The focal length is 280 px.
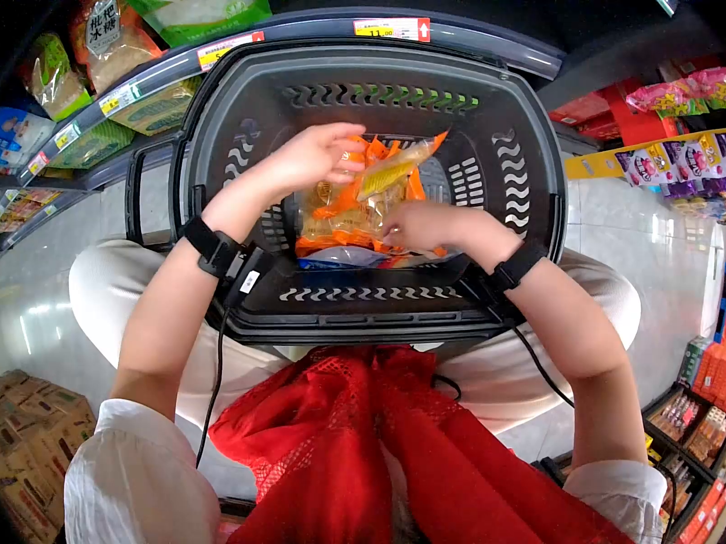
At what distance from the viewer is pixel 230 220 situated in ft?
0.701

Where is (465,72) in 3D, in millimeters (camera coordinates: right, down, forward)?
(136, -278, 292)

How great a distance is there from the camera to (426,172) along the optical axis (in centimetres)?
63.4

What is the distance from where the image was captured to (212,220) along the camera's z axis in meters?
0.208

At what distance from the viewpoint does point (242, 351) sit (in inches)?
12.02

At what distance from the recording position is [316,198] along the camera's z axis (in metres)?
0.473

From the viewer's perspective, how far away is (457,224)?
0.262m

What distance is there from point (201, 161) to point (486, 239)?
33.9 centimetres

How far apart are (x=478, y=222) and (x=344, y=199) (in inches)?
6.90

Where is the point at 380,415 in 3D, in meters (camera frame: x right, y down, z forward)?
(0.017, 0.146, 0.260)

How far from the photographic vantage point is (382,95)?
1.206 ft

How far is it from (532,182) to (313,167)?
321mm

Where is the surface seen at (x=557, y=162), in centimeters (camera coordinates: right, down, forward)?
(27.5, -16.4, 30.7)

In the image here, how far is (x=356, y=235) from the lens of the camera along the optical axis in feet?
1.544

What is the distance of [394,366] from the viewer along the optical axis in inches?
13.11
